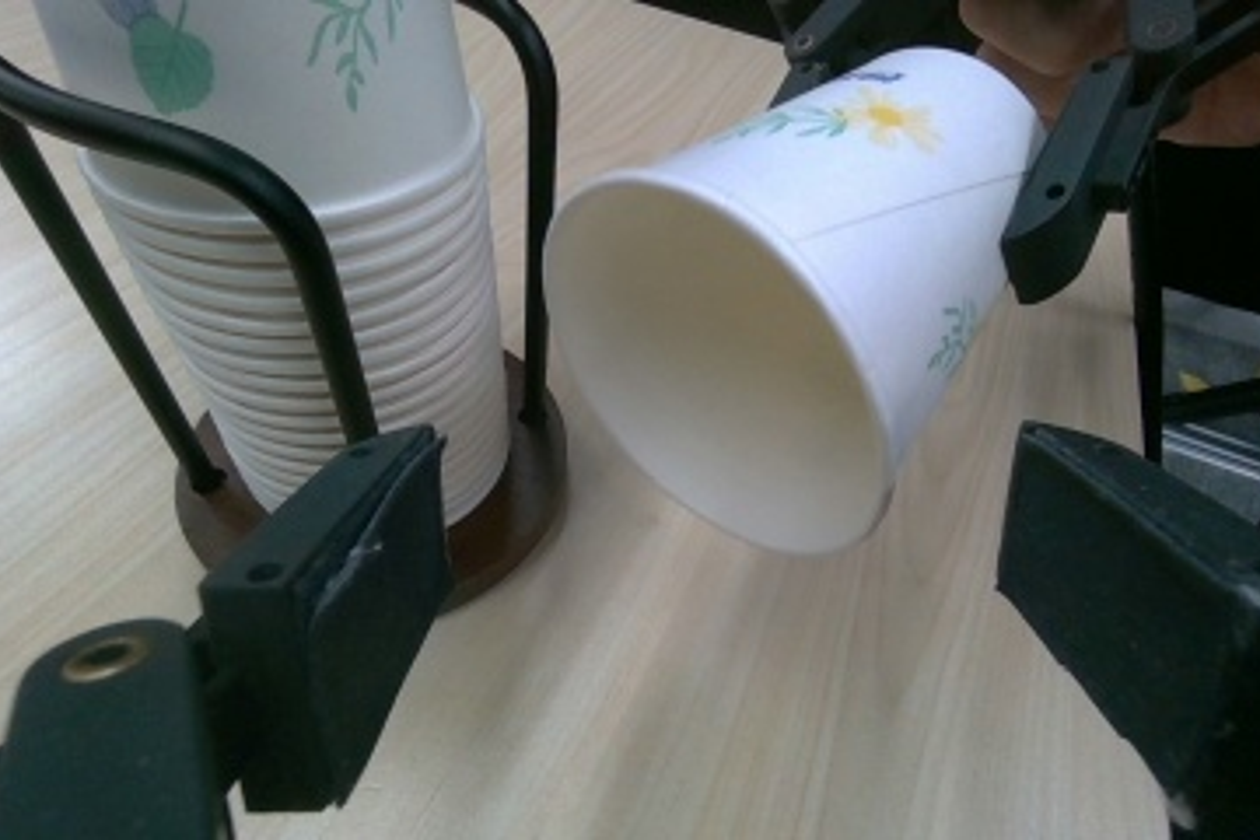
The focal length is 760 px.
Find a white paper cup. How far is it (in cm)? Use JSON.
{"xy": [778, 271], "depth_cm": 9.7}
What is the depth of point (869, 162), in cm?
11.2
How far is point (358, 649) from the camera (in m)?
0.07
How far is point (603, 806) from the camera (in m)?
0.17
